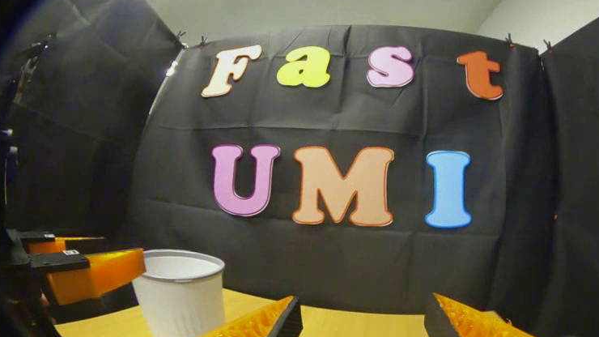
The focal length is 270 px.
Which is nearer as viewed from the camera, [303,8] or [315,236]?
[315,236]

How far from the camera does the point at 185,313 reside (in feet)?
1.202

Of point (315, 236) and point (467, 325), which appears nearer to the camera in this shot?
point (467, 325)

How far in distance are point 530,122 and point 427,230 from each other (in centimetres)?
61.8

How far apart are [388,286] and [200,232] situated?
722 mm

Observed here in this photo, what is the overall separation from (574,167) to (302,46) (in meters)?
1.224

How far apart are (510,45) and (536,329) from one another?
1371 mm

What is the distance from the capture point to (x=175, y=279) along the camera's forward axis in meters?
0.372

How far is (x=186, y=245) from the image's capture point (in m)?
0.966

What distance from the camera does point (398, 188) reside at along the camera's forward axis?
2.617ft

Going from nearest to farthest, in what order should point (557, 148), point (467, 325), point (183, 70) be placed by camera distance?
point (467, 325)
point (557, 148)
point (183, 70)

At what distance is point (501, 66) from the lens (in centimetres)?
82.3

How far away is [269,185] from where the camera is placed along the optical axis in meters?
0.936

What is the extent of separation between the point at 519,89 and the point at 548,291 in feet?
2.836

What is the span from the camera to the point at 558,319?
1.286 feet

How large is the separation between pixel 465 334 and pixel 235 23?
2.102 meters

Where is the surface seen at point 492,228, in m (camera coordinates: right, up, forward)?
(0.602, -0.199, 0.659)

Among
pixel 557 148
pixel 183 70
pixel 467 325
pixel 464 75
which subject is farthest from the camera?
pixel 183 70

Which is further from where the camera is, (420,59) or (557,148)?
(420,59)

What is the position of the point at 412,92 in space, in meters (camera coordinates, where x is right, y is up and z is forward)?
(0.399, 0.334, 0.895)

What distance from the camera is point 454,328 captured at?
7.9 cm

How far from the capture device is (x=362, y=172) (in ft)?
2.789

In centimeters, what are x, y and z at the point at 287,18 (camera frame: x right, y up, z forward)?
(-15.2, 121.6, 162.7)
